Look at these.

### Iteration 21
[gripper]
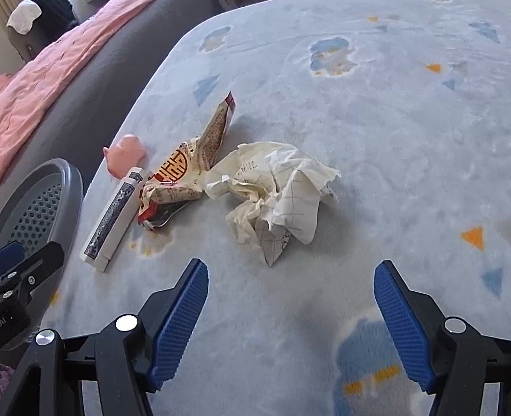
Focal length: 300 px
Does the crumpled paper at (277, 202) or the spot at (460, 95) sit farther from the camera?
spot at (460, 95)
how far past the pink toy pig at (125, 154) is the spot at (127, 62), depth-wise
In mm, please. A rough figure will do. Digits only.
348
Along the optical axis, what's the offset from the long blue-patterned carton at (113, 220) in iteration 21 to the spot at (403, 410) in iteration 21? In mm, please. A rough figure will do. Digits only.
-128

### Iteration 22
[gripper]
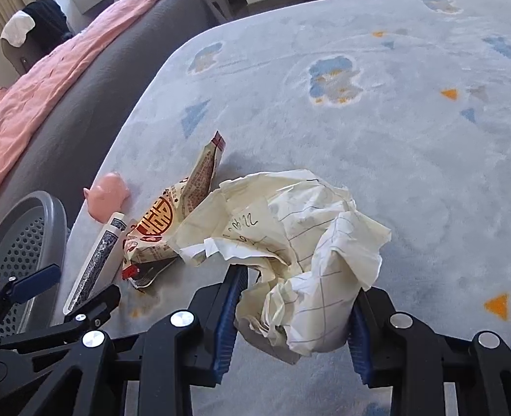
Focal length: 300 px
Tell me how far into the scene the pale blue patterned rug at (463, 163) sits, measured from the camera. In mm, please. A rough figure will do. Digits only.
161
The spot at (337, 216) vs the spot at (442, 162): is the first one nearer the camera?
Yep.
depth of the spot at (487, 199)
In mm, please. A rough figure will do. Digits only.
142
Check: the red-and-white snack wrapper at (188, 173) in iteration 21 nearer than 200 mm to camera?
Nope.
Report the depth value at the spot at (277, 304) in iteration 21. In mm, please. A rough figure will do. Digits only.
166
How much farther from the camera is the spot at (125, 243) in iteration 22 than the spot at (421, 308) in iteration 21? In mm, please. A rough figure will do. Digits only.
118
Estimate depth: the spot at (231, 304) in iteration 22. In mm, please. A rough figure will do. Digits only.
92
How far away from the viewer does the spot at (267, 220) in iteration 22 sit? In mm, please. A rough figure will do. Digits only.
107
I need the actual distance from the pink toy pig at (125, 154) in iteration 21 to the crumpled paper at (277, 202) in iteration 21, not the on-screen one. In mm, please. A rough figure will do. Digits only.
185
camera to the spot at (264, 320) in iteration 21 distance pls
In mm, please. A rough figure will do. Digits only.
164
